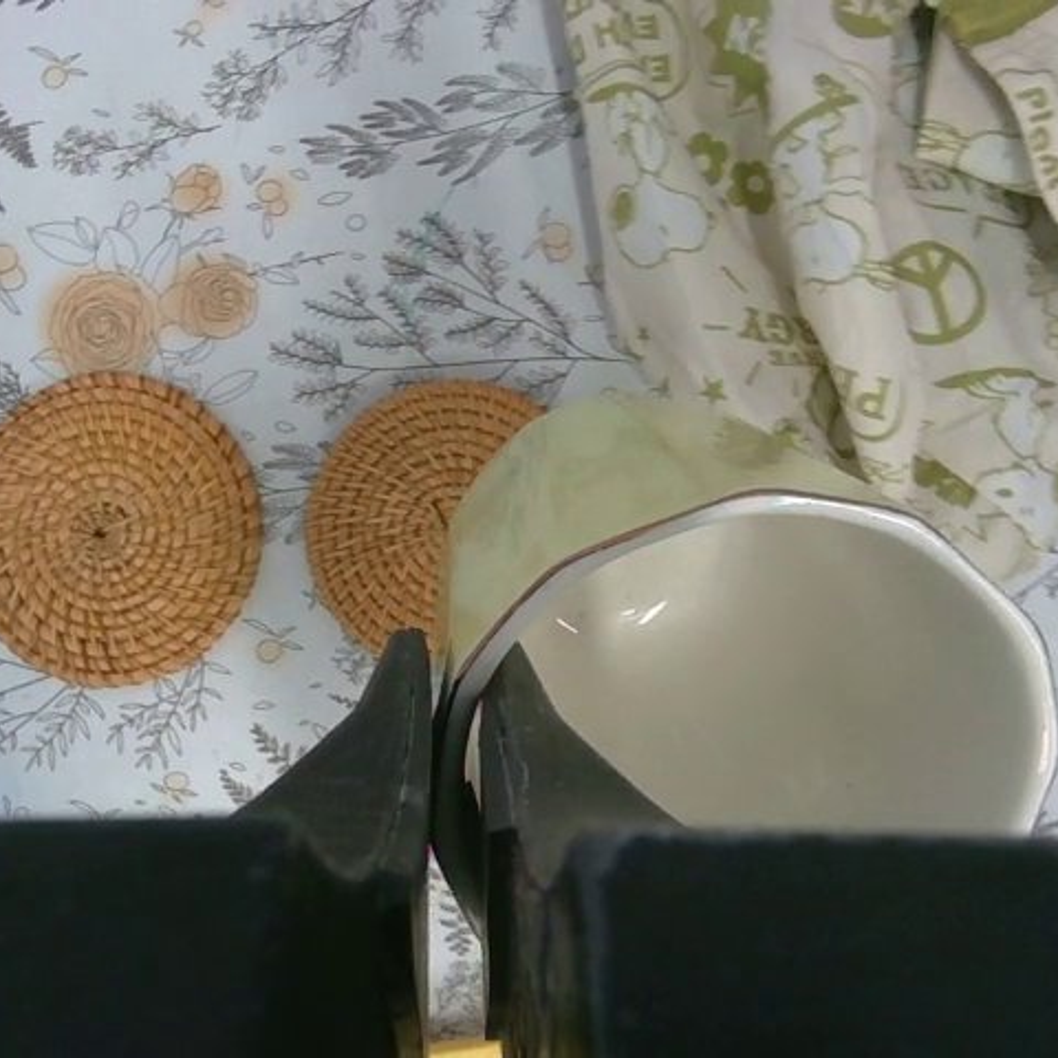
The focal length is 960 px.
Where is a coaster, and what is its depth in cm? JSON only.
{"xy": [104, 516], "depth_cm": 32.7}
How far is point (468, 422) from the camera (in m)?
0.32
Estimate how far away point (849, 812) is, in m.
0.15
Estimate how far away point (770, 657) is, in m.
0.17
